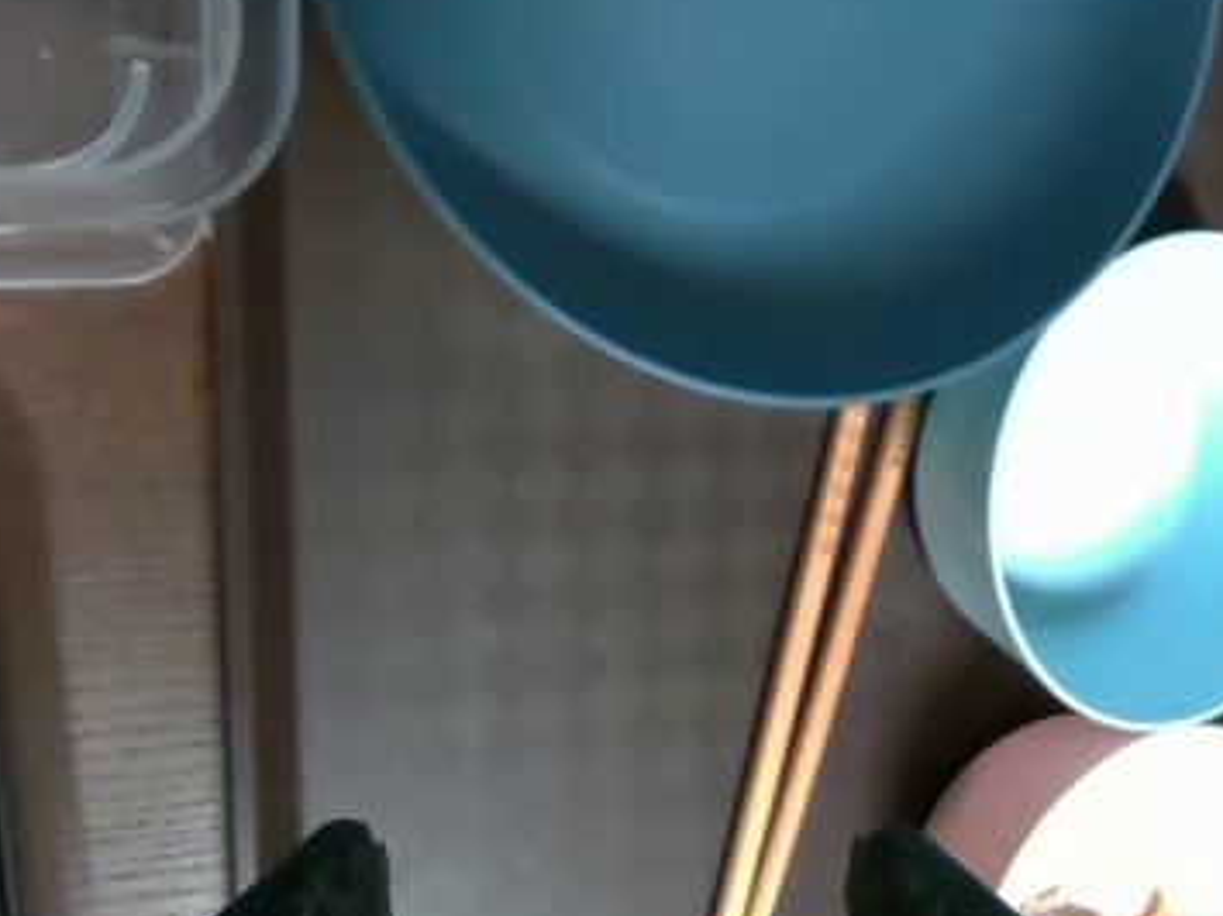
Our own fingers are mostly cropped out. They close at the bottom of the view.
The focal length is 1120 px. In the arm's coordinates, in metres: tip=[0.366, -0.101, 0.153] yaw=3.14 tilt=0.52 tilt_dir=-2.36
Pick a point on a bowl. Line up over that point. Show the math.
Bowl: at (1145, 835)
Going straight down, the gripper lands at: (332, 572)
Gap right in the picture ≈ 0.225 m
Gap up in the picture ≈ -0.087 m
Picture right, in the arm's axes = (cos(yaw), sin(yaw)) = (cos(3.14), sin(3.14)) = (-1.000, 0.002)
Picture up, in the arm's axes = (-sin(yaw), cos(yaw)) = (-0.002, -1.000)
Move = gap right × picture right + gap up × picture up = 0.225 × (-1.000, 0.002) + (-0.087) × (-0.002, -1.000) = (-0.225, 0.087) m
Target = tip + move = (0.366, -0.101) + (-0.225, 0.087) = (0.141, -0.014) m
Distance to move = √((-0.225)² + 0.087²) = 0.241 m
Lined up already (within 0.02 m)? 0.241 ≥ 0.02, so no
